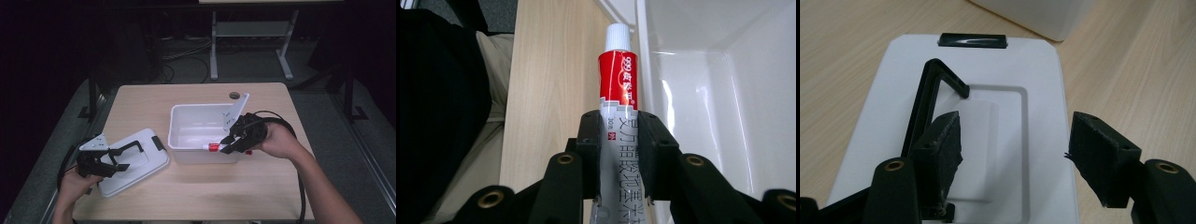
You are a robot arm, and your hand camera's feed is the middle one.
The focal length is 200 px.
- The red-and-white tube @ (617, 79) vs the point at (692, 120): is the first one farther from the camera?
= no
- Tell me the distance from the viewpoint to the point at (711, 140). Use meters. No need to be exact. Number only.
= 0.28
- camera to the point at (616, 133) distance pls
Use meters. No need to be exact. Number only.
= 0.09
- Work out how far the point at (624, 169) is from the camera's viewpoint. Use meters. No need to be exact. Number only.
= 0.08
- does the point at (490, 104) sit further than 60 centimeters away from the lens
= no
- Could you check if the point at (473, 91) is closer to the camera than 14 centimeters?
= no
